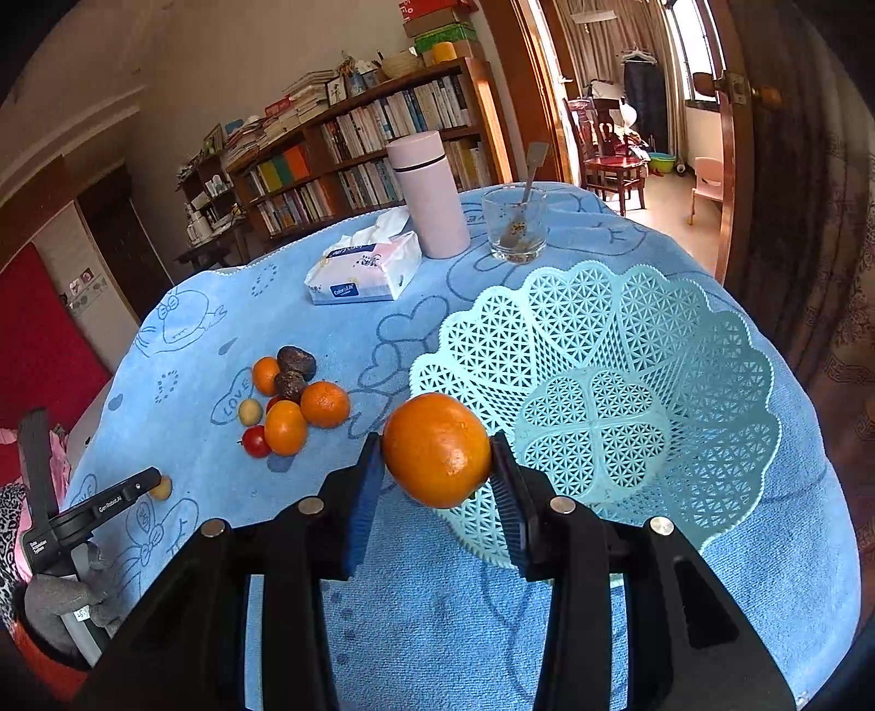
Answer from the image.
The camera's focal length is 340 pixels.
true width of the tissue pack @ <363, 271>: 15 centimetres
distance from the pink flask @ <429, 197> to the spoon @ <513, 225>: 10 centimetres
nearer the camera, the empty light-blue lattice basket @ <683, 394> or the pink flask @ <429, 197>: The empty light-blue lattice basket
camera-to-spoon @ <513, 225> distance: 33 centimetres
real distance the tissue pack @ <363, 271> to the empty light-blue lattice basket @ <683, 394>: 32 centimetres
